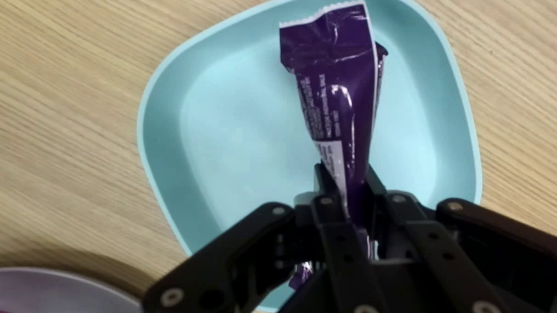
Estimate depth: the light blue dish near (242, 135). Use m.

The depth is 0.219 m.

Determine the distance from the purple wrapped bar near (337, 80) to the spot at (141, 295). Use m.

Best guess: 0.220 m.

Give me the depth of the purple wrapped bar near (337, 80). Use m.

Its depth is about 0.142 m.

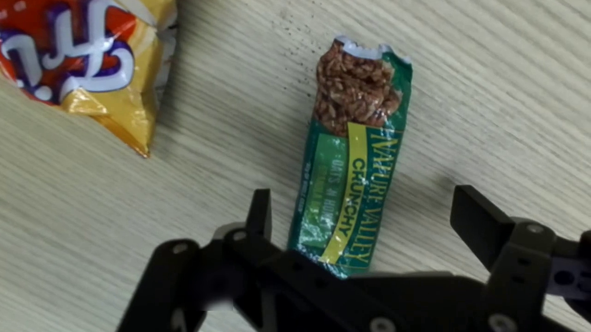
Estimate depth: the green granola bar near (351, 161). Use m.

The depth is 0.147 m.

Determine the distance from the green granola bar near (351, 161) to the spot at (287, 38). Use m.

Best guess: 0.064 m.

Give me the depth of the spot at (287, 38). Use m.

Its depth is about 0.155 m.

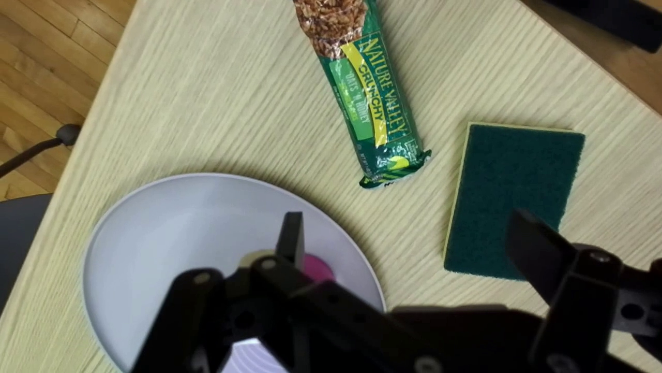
Estimate depth: the plate near (171, 223). Use m.

The depth is 0.309 m.

Determine the distance from the plate near (171, 223) to the bar near (369, 98). Use m.

Best guess: 0.190 m.

Give me the depth of the sponge near (512, 187). Use m.

Its depth is about 0.253 m.

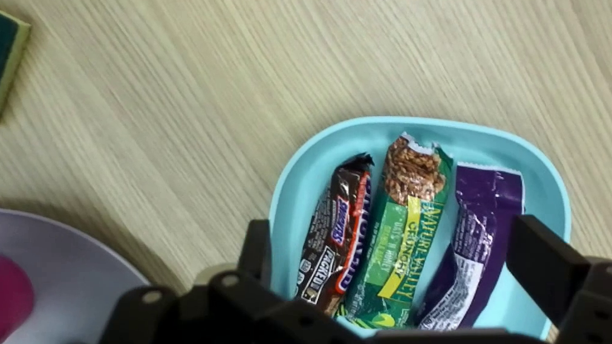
Estimate depth: the spot at (132, 75). Use m.

The depth is 0.281 m.

Determine the distance from the green Nature Valley bar near (403, 237) to the purple bar near (478, 237). Use m.

Best guess: 0.047 m.

Give me the depth of the purple bar near (478, 237). Use m.

Its depth is about 0.273 m.

